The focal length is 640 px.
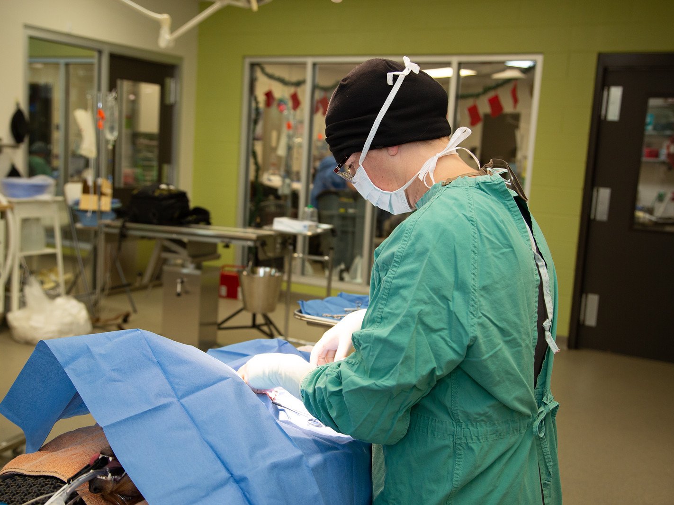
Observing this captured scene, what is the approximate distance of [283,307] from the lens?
18.8 ft

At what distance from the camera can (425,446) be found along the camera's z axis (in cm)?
106

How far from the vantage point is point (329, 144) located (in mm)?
1292

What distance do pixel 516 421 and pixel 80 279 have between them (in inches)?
201

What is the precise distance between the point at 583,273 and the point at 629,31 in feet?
5.82

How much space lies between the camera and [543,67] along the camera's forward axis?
4913mm

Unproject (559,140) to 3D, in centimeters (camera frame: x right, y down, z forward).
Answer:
(168, -85, 491)

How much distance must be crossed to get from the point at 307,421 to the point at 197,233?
2798mm

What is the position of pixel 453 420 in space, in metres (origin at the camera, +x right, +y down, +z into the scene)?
(0.19, 0.27, 1.04)

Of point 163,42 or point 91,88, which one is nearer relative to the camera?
point 163,42

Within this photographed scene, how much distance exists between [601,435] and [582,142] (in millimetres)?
2289

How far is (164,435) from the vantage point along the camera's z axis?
42.4 inches

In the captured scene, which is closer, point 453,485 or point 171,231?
point 453,485

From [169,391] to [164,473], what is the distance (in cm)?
18

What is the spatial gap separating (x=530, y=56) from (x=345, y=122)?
14.0 feet

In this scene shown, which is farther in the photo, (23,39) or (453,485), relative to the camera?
(23,39)

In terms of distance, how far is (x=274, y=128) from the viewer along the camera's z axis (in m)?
6.05

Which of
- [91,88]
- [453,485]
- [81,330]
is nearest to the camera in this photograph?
[453,485]

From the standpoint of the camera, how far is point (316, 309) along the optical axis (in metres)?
2.39

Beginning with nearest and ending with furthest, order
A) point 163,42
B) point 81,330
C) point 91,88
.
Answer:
point 163,42, point 81,330, point 91,88

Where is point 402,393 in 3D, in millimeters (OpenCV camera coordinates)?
(99, 213, 980)

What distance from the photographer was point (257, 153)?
6.15 metres

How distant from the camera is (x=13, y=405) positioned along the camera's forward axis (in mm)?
1186
